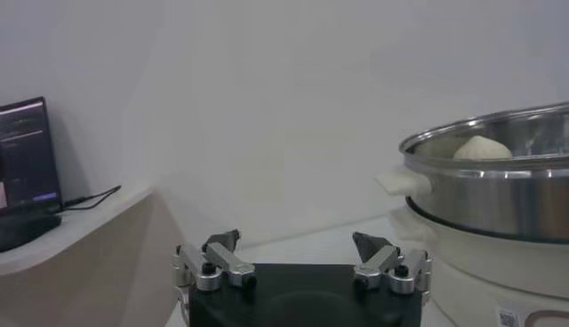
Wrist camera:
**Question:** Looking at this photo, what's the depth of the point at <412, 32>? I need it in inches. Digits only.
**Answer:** 25.1

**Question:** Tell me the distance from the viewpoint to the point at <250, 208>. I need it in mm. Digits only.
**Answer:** 706

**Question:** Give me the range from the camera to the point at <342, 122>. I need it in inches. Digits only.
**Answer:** 26.4

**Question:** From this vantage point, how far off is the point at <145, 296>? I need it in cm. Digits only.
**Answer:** 75.8

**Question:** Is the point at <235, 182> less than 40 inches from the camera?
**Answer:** yep

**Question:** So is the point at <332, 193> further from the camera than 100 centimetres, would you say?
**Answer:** nope

